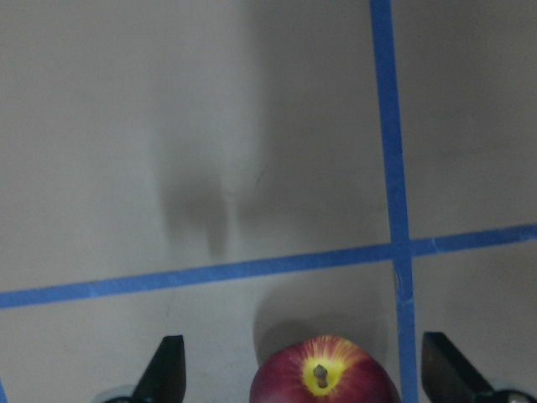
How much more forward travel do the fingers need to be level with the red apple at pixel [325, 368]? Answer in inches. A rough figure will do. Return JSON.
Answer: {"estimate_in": 1}
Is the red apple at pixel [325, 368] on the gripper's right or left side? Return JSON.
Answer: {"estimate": "right"}
